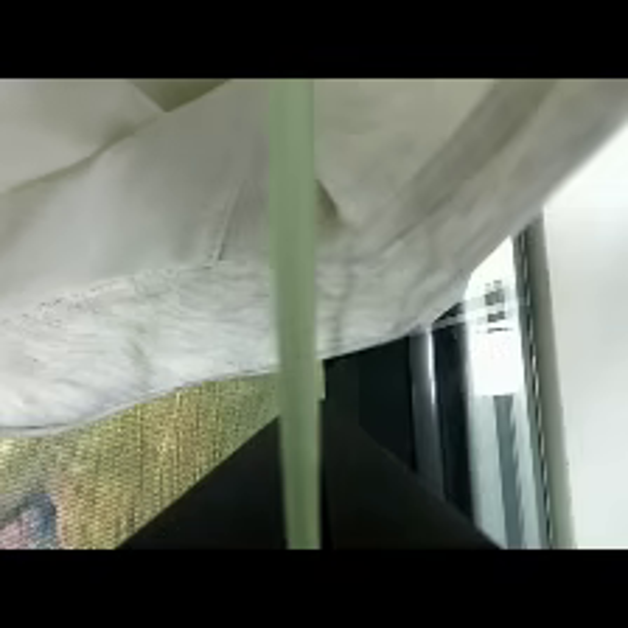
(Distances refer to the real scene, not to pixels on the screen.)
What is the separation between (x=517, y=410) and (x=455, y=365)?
0.036 metres

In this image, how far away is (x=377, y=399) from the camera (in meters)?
0.293

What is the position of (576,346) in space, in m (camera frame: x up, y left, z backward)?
(-0.010, -0.134, -0.319)

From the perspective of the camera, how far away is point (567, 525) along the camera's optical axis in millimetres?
305

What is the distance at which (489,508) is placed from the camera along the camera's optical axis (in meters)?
0.298

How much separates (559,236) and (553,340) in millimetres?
51

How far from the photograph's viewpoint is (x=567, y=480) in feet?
1.012

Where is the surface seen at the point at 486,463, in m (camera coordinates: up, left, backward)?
(-0.062, -0.086, -0.300)

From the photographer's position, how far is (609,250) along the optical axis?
1.087ft

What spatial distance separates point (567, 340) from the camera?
31.8cm

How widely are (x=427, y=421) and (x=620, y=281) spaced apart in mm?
125

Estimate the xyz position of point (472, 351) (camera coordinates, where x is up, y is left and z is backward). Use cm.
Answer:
(-1.2, -8.2, -30.7)

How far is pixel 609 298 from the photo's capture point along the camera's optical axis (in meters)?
0.327

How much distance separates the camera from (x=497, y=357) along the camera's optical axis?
12.18 inches

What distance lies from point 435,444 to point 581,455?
73 mm

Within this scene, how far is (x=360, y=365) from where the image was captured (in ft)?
0.957

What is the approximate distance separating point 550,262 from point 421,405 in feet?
0.318

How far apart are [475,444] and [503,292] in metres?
0.072
